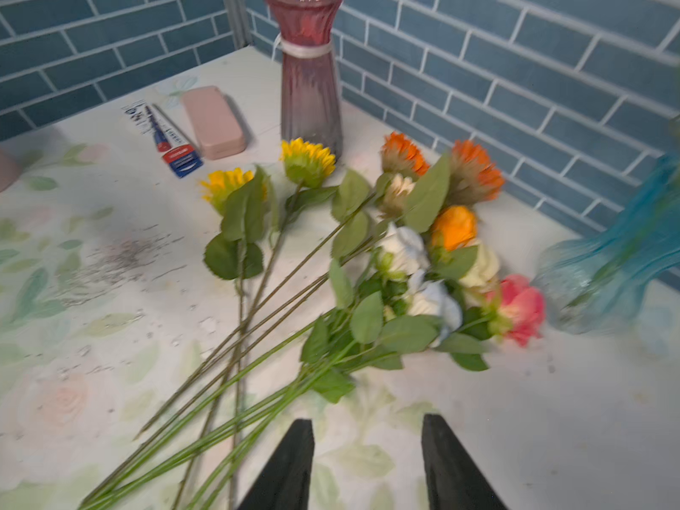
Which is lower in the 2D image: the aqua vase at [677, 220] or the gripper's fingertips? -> the gripper's fingertips
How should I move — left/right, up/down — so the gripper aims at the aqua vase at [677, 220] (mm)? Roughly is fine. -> right 254 millimeters, up 15 millimeters
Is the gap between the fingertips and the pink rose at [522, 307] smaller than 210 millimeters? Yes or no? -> no
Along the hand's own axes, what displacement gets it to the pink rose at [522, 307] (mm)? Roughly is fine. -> right 184 millimeters, down 101 millimeters, forward 216 millimeters
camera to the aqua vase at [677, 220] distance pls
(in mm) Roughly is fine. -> approx. 231 millimeters
